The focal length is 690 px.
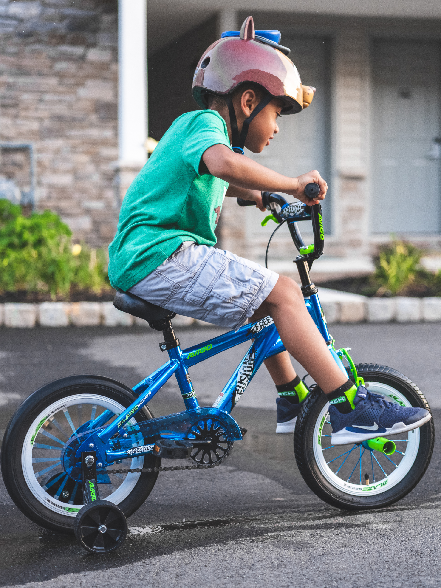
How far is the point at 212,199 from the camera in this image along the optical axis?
2.54 meters

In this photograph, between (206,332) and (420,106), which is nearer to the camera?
(206,332)

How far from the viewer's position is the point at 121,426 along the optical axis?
2508 millimetres

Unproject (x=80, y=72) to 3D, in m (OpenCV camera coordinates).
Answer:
(-1.98, -3.13, 9.73)

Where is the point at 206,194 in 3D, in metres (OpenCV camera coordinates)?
(-0.05, -0.36, 2.51)

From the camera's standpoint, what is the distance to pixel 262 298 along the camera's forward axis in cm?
245

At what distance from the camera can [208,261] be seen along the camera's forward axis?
96.5 inches

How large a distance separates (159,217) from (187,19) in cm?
840

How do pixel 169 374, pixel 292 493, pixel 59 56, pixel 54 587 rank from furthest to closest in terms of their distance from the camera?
pixel 59 56 → pixel 292 493 → pixel 169 374 → pixel 54 587

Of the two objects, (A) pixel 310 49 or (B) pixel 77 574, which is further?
(A) pixel 310 49

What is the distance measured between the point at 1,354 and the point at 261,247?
506 cm

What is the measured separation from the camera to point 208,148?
2291mm

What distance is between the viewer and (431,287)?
313 inches

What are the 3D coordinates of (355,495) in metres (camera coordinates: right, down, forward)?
(0.55, 0.81, 2.79)

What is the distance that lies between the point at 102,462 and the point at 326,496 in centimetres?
90

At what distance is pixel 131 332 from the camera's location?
6633 millimetres

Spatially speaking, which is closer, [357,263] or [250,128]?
[250,128]

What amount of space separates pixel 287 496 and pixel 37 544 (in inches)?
42.9

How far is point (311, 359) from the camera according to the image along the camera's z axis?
2.49 metres

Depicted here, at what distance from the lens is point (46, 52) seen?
9664 millimetres

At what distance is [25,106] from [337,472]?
8291mm

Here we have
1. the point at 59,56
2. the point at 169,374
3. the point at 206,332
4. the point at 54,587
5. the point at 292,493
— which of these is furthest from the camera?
the point at 59,56

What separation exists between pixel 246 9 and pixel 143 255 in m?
8.14
